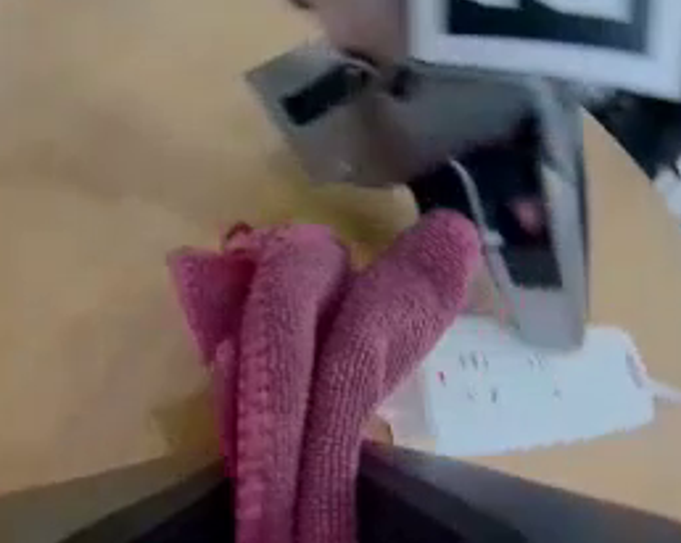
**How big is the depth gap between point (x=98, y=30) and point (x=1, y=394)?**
By about 12.2 centimeters.

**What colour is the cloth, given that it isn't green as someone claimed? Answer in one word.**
Pink

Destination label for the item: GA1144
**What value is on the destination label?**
The destination label reads GA1144.

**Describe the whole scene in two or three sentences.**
A bunched pink cloth is held between dark gripper jaws at the bottom of the view, above a light tan surface. To the right lies a white power strip, and above it is a grey and black object with a thin pale cable in front of it. A white-framed item with a dark center is partly visible at the top edge.

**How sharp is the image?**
Blurry, with soft details

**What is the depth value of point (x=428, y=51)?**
Close to 9.7 centimeters.

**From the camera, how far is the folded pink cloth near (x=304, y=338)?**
About 9.2 centimeters.

